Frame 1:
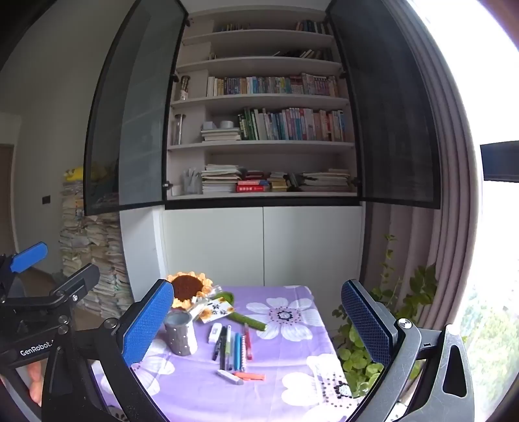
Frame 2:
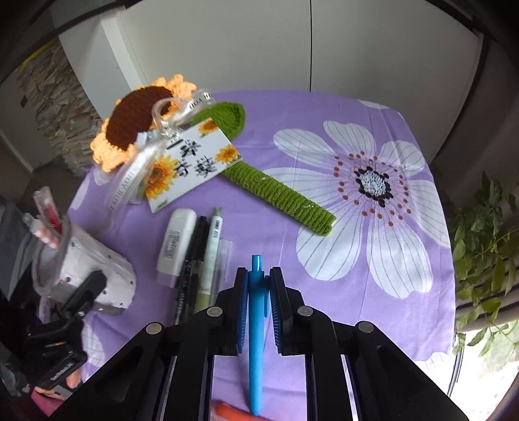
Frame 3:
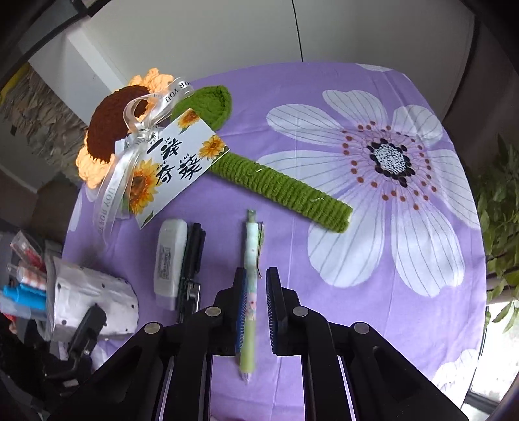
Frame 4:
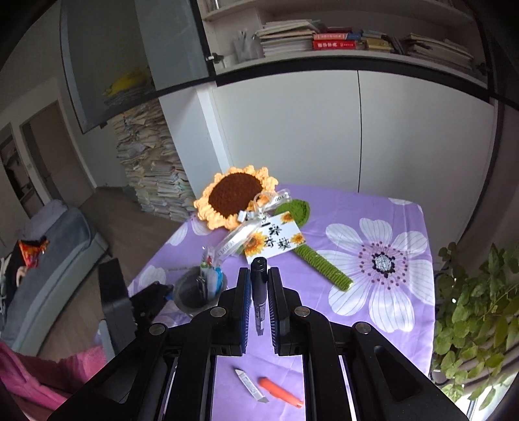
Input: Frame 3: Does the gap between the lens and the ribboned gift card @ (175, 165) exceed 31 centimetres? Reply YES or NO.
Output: NO
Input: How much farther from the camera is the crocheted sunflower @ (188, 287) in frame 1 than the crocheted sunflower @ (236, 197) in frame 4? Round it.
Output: 19 centimetres
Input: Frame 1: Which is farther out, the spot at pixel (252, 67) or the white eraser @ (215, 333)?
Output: the spot at pixel (252, 67)
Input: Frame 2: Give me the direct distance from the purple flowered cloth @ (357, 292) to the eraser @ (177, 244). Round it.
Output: 17 centimetres
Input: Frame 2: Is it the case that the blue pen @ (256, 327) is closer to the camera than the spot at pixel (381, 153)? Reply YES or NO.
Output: YES
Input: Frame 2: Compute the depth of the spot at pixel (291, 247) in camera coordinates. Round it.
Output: 18 centimetres
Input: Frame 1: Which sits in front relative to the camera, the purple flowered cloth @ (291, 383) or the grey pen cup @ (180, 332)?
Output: the purple flowered cloth
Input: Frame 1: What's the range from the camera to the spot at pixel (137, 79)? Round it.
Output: 60 centimetres
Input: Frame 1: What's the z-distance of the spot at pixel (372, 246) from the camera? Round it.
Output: 95 centimetres
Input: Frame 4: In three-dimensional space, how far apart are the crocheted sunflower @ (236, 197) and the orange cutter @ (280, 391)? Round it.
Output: 37 centimetres
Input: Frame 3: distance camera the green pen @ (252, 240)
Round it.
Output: 15 centimetres
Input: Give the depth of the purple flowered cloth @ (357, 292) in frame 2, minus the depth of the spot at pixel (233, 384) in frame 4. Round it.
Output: -5 centimetres
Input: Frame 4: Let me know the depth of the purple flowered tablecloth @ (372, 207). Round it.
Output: 41 centimetres
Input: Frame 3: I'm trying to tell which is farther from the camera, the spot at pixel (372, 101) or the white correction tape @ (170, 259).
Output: the spot at pixel (372, 101)
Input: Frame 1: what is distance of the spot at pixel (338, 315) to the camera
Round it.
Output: 78 centimetres
